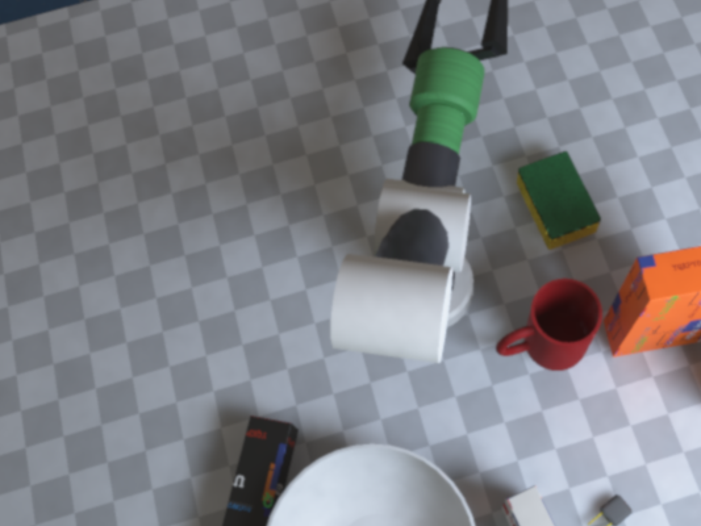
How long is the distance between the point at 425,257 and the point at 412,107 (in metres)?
0.266

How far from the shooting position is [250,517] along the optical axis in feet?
2.712

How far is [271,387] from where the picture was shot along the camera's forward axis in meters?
0.911

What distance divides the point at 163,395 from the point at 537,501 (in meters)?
0.406

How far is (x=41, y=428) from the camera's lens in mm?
926

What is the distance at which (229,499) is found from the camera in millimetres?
835

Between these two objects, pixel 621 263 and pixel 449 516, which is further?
pixel 621 263

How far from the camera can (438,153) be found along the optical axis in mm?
826

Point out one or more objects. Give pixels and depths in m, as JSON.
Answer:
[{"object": "box", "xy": [680, 296], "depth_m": 0.700}, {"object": "mug", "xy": [562, 321], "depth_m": 0.892}, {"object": "sponge", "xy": [558, 200], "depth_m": 0.906}, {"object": "plug", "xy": [614, 512], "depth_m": 0.808}]

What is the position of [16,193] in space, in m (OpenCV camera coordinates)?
(-0.387, -0.081, 1.030)

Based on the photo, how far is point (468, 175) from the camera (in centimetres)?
96.9

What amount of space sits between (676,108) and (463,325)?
0.361 meters

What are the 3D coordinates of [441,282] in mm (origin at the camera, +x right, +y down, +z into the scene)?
(63, 13, 591)

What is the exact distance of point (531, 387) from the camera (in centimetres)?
87.6

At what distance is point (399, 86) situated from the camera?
1022mm

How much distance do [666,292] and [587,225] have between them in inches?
8.00
